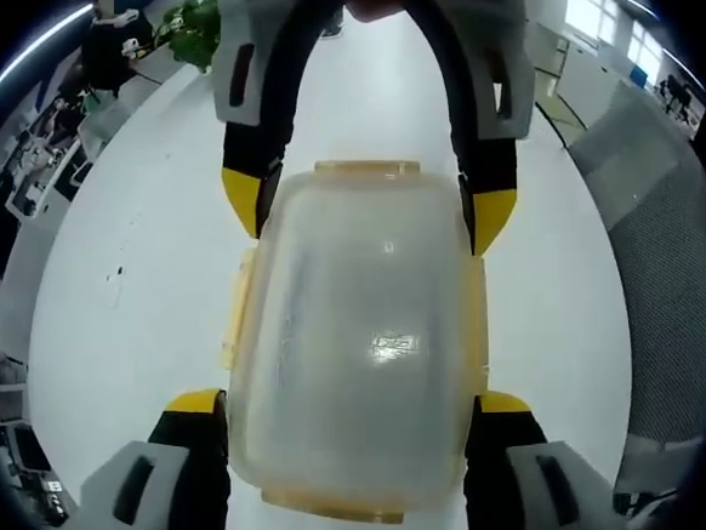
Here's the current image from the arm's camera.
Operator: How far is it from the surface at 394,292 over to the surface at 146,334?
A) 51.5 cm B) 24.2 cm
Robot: B
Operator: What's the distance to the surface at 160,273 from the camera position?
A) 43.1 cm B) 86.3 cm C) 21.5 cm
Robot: C
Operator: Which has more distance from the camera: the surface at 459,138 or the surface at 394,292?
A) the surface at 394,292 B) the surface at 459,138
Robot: A
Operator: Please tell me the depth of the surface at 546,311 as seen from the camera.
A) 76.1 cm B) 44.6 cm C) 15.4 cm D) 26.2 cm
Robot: C
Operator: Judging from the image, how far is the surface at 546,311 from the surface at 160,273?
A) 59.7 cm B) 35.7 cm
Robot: B
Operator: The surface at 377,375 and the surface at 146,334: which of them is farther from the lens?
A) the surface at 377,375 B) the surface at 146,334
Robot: B
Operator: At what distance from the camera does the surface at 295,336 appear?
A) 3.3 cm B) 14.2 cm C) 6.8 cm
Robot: B
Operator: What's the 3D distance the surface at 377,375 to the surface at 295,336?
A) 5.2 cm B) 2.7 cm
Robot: A
